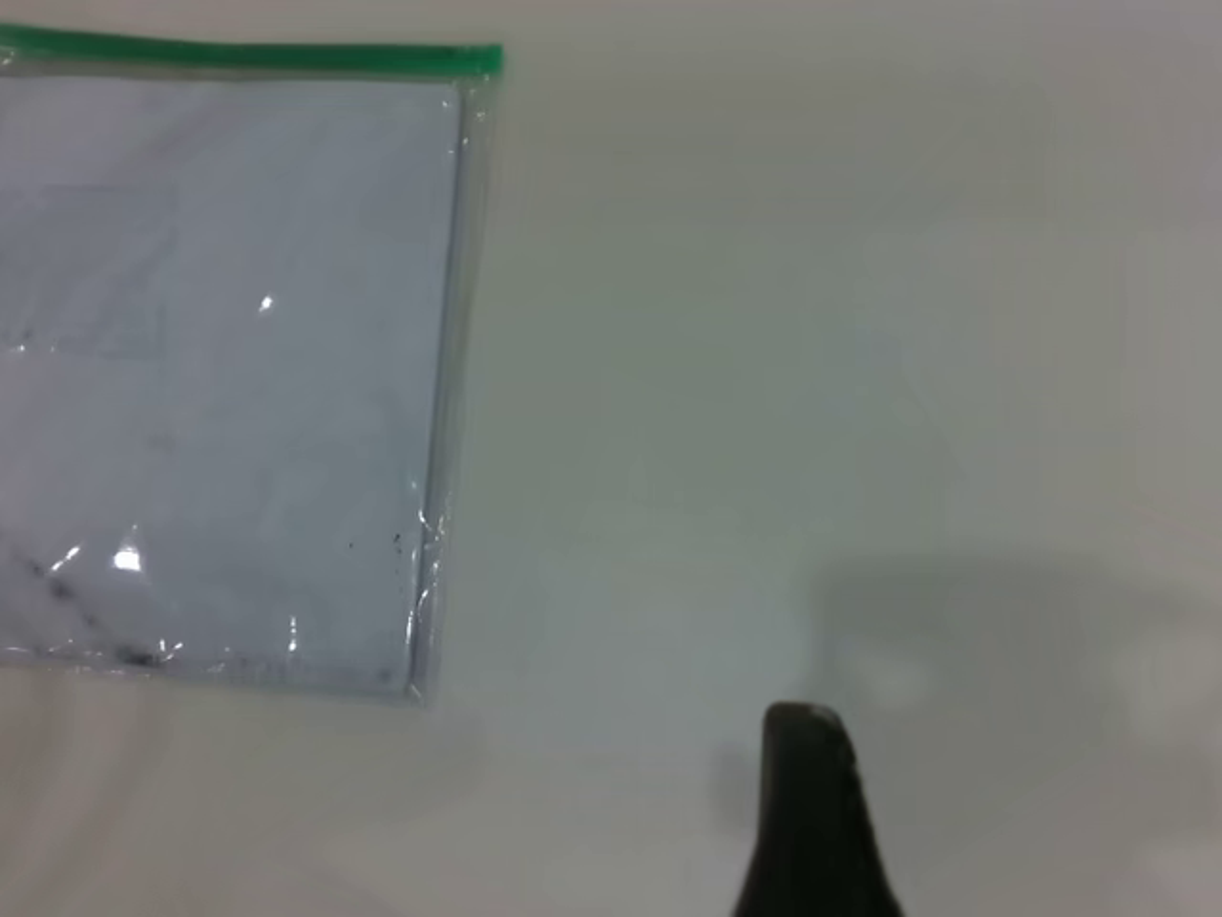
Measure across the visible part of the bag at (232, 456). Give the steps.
Actual size ≈ 23.7 cm
Opposite edges: (223, 679), (250, 47)
Size in pixels = √((250 - 223)² + (679 - 47)²) = 633 px
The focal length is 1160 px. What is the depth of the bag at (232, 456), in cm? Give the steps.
Distance from the camera = focal length × actual size / size in pixels = 1160 × 23.7 / 633 = 43.4 cm
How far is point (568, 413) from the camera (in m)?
0.414
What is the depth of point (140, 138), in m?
0.445
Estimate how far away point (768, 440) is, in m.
0.405
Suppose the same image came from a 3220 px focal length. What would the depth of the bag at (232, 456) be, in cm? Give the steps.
Distance from the camera = focal length × actual size / size in pixels = 3220 × 23.7 / 633 = 120.6 cm
